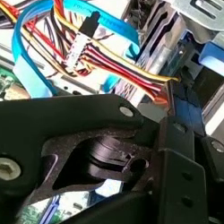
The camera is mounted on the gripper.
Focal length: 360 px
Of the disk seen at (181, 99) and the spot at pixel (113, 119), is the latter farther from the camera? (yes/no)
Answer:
no
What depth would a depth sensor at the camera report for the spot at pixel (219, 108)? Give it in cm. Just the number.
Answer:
16.9
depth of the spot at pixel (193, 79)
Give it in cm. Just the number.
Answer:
16.3
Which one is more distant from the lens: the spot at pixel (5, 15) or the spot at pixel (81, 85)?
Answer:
spot at pixel (81, 85)
